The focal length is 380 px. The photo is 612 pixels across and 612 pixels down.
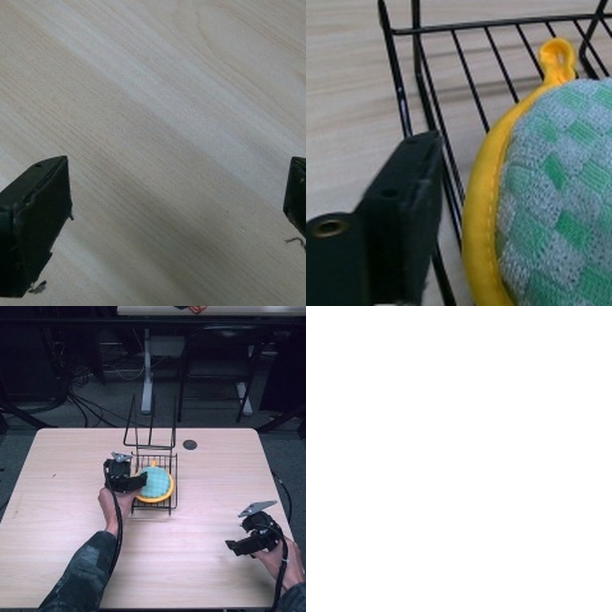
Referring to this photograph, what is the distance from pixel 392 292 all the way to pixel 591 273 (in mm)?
58

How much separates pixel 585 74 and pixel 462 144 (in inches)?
3.67

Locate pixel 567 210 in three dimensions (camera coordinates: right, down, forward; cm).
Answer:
(3.3, 1.8, 11.3)

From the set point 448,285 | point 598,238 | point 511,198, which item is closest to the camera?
point 598,238

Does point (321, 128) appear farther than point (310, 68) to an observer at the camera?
No

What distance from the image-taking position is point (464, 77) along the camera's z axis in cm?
22.2

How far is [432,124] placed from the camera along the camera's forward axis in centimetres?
20.0

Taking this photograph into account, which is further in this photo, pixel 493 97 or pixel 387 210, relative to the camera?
pixel 493 97

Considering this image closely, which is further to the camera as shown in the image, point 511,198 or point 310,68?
point 310,68

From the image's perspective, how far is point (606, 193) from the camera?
0.107 metres

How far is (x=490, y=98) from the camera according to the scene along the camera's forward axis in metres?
0.214

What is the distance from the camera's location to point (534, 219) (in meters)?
0.115

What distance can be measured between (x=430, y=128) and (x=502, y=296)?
0.348 feet

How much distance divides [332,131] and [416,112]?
0.043m

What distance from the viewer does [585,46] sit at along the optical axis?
0.760ft

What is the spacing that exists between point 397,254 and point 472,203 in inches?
2.36

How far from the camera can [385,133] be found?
199 millimetres

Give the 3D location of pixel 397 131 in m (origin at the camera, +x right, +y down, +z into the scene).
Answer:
(-0.031, -0.011, 0.199)

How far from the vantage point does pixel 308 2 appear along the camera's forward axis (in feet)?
0.813

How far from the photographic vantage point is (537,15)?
0.258 m

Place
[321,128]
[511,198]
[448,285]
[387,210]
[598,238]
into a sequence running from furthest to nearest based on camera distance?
[321,128] → [448,285] → [511,198] → [598,238] → [387,210]

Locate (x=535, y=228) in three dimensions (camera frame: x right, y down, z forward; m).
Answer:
(0.023, 0.023, 0.113)

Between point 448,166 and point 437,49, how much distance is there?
0.270ft
